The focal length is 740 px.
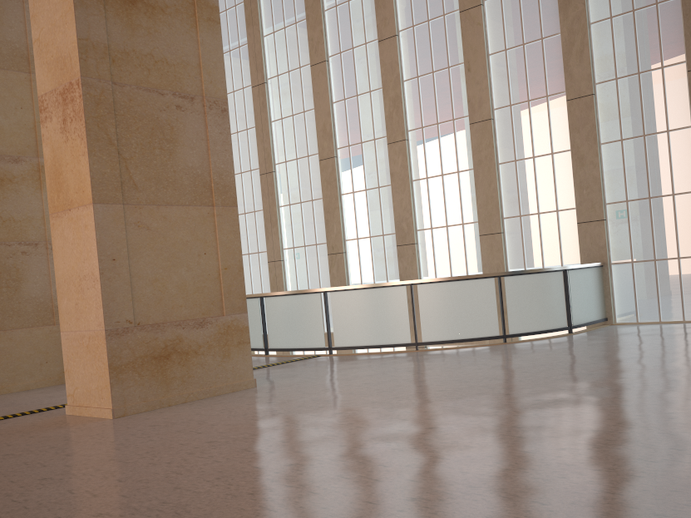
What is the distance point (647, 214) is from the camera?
64.4 feet

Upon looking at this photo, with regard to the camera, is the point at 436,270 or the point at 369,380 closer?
the point at 369,380

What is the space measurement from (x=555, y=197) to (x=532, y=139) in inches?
74.2

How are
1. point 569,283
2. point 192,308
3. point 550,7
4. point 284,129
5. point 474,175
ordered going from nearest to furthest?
point 192,308 → point 569,283 → point 550,7 → point 474,175 → point 284,129

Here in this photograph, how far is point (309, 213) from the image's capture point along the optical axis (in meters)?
28.1

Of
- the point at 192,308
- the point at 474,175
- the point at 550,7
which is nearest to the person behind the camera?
the point at 192,308

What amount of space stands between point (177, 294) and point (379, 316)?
259 inches

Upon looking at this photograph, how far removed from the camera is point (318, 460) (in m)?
7.84

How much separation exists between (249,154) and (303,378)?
1706cm

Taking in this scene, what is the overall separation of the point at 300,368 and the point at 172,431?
6475mm

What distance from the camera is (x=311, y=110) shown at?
91.3ft

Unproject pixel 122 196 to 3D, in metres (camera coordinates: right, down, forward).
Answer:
(-3.75, -1.05, 12.61)

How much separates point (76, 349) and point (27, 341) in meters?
5.87

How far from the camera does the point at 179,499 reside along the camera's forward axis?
22.5 ft

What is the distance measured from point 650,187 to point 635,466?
14762mm

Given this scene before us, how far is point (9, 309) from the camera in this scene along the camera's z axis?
17596mm

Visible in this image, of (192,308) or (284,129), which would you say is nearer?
(192,308)

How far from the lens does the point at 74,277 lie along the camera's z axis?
12.7 meters

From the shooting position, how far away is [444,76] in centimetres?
2384

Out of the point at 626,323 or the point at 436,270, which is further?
the point at 436,270

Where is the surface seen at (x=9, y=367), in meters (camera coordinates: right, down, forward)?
(-7.85, 2.56, 17.42)

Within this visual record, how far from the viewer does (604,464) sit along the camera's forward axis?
260 inches

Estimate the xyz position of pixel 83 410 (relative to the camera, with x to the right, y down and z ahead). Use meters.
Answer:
(-4.46, 2.58, 12.61)
